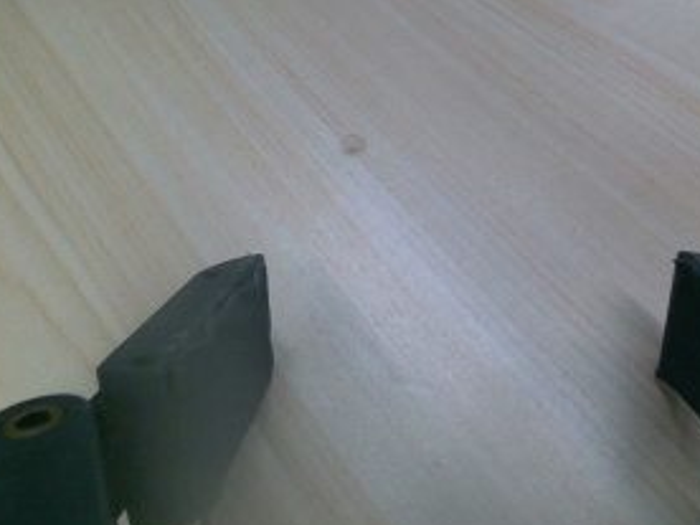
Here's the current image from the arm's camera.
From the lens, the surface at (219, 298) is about 3.1 in away.
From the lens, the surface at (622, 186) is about 4.7 in away.
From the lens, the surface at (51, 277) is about 5.0 in away.
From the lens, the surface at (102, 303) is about 4.8 in away.
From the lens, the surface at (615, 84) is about 5.3 in away.
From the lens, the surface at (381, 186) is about 5.0 in away.
